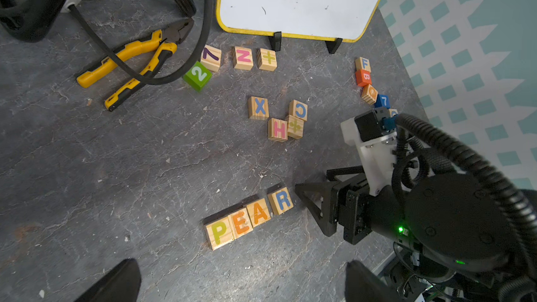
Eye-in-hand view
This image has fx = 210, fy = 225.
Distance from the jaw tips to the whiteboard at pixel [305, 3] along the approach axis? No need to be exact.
roughly 360 millimeters
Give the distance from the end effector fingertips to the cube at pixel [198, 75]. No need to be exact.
roughly 262 millimeters
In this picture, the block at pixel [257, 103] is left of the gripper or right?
right
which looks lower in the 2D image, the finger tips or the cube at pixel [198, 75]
the finger tips
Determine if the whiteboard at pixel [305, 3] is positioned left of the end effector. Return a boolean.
false
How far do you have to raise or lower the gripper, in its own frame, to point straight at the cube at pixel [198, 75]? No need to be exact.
up 44 millimeters
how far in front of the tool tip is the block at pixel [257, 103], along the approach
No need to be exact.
roughly 267 millimeters
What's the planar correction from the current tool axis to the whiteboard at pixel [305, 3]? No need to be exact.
right 110 millimeters and up 137 millimeters
